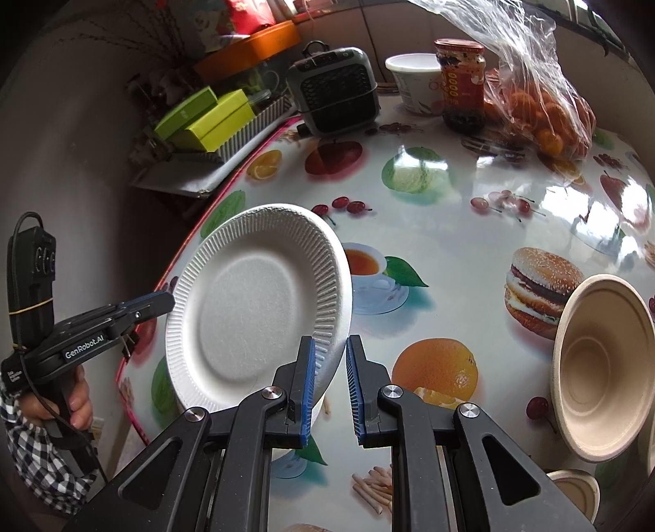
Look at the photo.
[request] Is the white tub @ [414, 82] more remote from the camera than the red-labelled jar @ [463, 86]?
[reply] Yes
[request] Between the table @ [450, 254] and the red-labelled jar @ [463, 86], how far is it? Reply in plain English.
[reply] Measured point to point, the red-labelled jar @ [463, 86] and the table @ [450, 254] are 0.226 meters apart.
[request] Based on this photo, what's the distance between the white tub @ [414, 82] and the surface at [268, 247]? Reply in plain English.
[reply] As the crow flies, the white tub @ [414, 82] to the surface at [268, 247] is 0.323 meters.
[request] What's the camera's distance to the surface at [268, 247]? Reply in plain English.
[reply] The distance between the lens and the surface at [268, 247] is 0.182 meters.
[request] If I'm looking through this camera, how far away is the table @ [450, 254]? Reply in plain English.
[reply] The camera is separated from the table @ [450, 254] by 0.202 meters.
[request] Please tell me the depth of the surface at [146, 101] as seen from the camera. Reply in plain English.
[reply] The distance from the camera to the surface at [146, 101] comes out to 0.622 meters.
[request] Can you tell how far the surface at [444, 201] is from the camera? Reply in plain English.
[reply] Measured from the camera, the surface at [444, 201] is 0.230 meters away.
